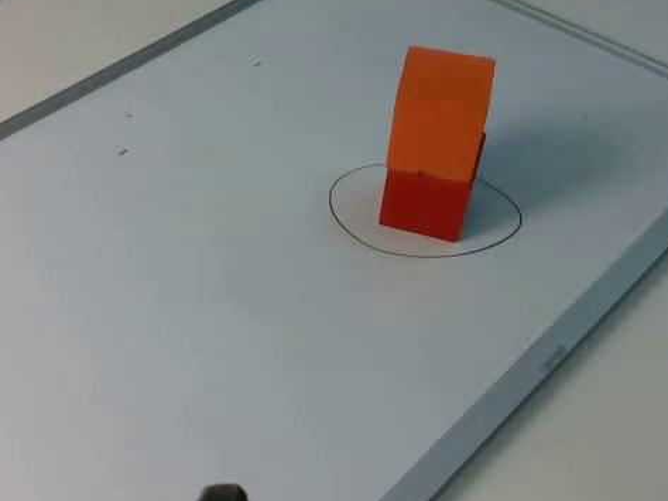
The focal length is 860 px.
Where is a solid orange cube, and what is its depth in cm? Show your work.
Pixel: (438, 136)
Opposite edges: (421, 233), (450, 52)
Apparent size = √((450 - 421)² + (233 - 52)²) = 183 px
Real size ≈ 10.9 cm
Depth = focal length · real size / apparent size = 860 · 10.9 / 183 = 51.2 cm
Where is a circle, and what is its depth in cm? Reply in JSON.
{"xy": [494, 218], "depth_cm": 55.0}
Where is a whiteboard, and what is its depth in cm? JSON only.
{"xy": [123, 312], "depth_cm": 49.8}
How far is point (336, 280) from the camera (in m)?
0.515
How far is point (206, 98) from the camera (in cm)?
63.6
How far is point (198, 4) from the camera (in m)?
0.731
